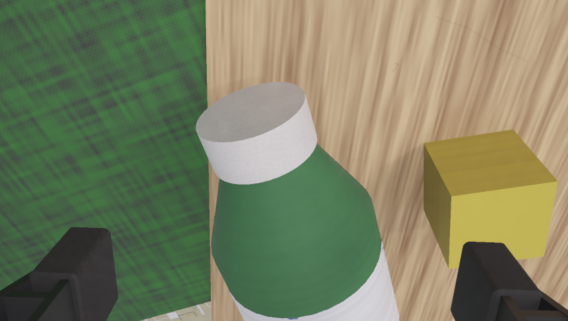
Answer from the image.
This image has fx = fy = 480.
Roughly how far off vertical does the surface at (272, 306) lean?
70 degrees.
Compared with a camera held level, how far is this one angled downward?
57 degrees.
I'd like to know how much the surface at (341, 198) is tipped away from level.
64 degrees.
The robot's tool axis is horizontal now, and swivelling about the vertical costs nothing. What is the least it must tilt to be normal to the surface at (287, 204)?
61 degrees.
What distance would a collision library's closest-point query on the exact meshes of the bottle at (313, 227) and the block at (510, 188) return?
2 centimeters.
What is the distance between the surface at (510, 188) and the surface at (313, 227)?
6 centimeters.
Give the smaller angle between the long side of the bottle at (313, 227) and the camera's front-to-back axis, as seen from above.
14 degrees.
